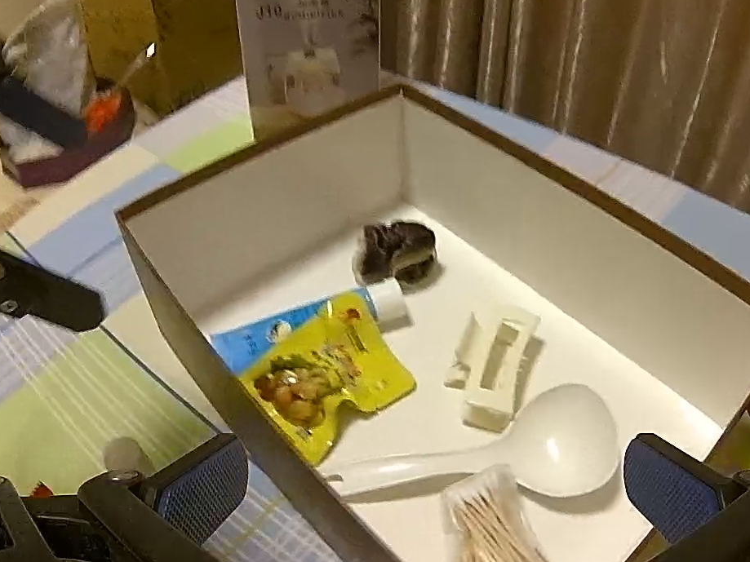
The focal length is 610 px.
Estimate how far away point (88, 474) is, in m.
0.34
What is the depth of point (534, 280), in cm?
46.2
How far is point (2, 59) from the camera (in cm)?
20.7
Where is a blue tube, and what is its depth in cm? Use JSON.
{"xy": [388, 300], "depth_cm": 42.6}
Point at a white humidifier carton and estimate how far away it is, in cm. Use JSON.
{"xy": [310, 31], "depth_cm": 52.6}
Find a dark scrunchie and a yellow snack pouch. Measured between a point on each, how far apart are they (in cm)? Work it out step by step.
Dark scrunchie: pixel (397, 251), depth ≈ 45.3 cm
Yellow snack pouch: pixel (322, 373), depth ≈ 38.3 cm
Difference across the image ≈ 9.3 cm
Depth difference = 45.3 - 38.3 = 7.0 cm
Total distance = sqrt(difference across the image^2 + depth difference^2) = sqrt(9.3^2 + 7.0^2) = 11.6 cm
